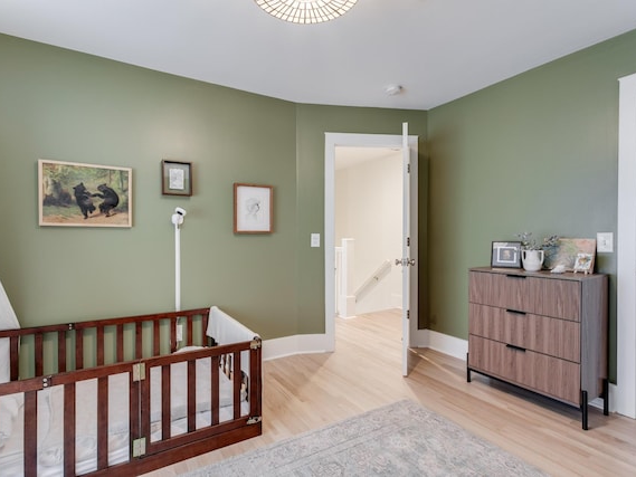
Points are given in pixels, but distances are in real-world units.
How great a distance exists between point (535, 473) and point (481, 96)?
281 cm

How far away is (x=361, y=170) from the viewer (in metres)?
6.30

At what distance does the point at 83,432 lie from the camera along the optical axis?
1.68 m

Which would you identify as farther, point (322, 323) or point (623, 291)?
point (322, 323)

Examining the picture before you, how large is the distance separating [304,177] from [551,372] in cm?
243

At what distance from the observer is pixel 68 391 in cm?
153

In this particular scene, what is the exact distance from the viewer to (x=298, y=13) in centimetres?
167

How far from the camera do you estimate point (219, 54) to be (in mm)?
2424

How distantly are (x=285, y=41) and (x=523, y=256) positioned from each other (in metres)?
2.31

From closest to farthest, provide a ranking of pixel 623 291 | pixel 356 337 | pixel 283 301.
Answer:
pixel 623 291, pixel 283 301, pixel 356 337

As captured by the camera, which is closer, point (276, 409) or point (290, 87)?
point (276, 409)

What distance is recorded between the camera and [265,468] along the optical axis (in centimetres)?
172

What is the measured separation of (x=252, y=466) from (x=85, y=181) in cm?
209

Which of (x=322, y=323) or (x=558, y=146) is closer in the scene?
(x=558, y=146)

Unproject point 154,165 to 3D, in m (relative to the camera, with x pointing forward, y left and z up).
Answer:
(2.66, 1.25, 0.56)

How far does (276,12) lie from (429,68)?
148cm

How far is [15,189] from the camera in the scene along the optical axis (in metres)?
2.19

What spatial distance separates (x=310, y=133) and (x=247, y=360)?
86.6 inches

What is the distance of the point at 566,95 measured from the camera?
2.57 metres

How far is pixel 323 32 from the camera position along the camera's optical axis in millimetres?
2166

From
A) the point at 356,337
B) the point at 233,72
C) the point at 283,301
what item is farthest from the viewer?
the point at 356,337

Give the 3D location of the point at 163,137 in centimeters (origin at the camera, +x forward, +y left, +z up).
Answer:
(270, 120, 78)

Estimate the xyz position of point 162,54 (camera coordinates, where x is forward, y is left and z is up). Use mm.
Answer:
(2419, 1083, 1284)
